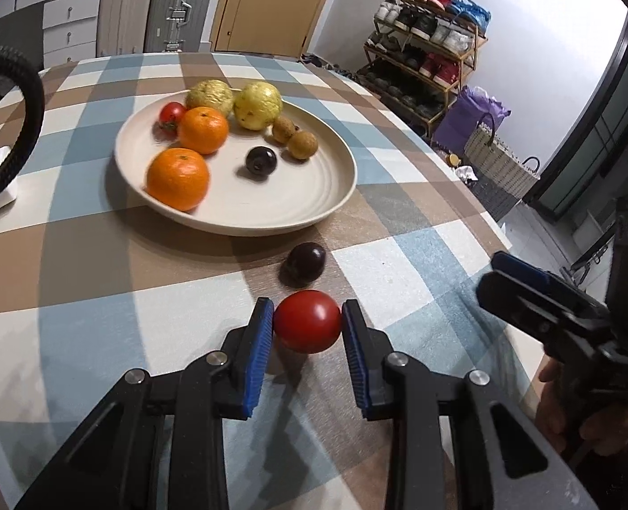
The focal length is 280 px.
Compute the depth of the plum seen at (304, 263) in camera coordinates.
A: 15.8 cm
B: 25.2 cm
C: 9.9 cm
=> A: 15.8 cm
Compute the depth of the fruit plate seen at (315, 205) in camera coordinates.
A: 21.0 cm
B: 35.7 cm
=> A: 21.0 cm
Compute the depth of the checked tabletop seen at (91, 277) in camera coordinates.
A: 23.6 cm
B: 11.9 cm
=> B: 11.9 cm
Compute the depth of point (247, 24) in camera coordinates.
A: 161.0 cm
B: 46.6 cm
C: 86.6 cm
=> A: 161.0 cm
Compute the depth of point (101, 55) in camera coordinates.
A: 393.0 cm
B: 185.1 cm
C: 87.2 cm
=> C: 87.2 cm
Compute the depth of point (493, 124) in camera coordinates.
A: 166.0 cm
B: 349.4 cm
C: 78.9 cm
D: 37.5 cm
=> C: 78.9 cm
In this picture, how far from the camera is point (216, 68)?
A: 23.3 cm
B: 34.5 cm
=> B: 34.5 cm
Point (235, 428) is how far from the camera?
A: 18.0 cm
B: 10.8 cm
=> B: 10.8 cm
